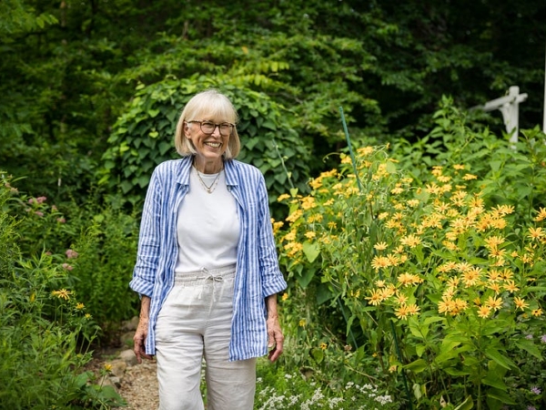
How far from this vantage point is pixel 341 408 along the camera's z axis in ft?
9.60

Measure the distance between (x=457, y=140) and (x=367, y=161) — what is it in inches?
71.0

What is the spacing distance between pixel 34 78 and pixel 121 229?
11.4ft

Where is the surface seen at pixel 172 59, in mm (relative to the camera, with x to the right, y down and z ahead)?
(-1152, -1663, 7471)

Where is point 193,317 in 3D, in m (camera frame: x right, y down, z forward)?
(-0.28, 0.40, 2.32)

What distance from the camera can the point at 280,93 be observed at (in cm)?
759

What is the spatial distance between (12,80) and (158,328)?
4.76 metres

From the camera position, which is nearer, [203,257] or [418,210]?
[203,257]

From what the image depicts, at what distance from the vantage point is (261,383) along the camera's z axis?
345 centimetres

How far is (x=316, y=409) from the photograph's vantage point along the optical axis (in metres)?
2.96

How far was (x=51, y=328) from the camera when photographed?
267cm

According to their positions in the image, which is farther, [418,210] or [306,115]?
[306,115]

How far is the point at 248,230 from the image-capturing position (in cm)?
243

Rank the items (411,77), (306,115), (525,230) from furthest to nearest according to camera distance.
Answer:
(411,77), (306,115), (525,230)

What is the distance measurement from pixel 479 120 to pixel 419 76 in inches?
46.4

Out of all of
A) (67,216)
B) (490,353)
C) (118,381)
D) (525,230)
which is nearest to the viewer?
(490,353)

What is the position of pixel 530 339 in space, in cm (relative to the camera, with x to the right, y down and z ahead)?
(103, 54, 259)

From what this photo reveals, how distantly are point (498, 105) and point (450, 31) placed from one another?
2857 mm

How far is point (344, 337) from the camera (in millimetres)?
4035

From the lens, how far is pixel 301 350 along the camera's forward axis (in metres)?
3.78

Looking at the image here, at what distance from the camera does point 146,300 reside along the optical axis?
2410mm

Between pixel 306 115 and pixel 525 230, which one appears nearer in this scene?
pixel 525 230

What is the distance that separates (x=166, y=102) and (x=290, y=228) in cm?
228
